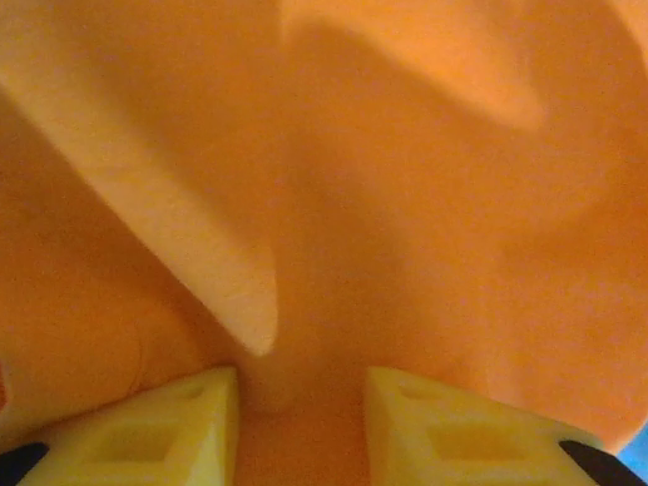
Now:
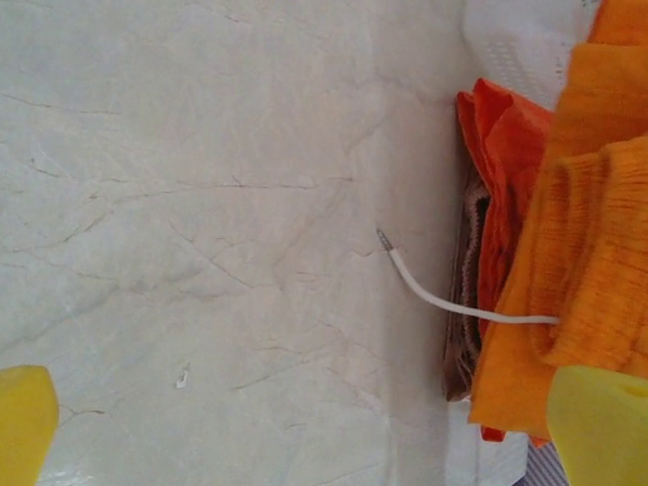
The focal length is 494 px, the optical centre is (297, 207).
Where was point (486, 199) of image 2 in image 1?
out of view
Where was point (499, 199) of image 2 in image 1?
out of view
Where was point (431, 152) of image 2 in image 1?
out of view
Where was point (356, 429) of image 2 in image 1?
hidden
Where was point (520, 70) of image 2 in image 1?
out of view
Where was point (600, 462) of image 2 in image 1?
on the gripper
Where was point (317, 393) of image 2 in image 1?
hidden
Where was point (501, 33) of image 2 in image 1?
out of view
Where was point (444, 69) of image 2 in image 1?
out of view
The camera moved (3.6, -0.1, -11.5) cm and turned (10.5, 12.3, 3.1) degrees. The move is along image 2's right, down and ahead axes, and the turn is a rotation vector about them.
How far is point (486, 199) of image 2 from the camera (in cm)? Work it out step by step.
In image 1: out of view, so can't triangulate
Estimated depth ≈ 41.6 cm
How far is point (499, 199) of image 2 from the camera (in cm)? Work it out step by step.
In image 1: out of view, so can't triangulate
Estimated depth ≈ 39.9 cm
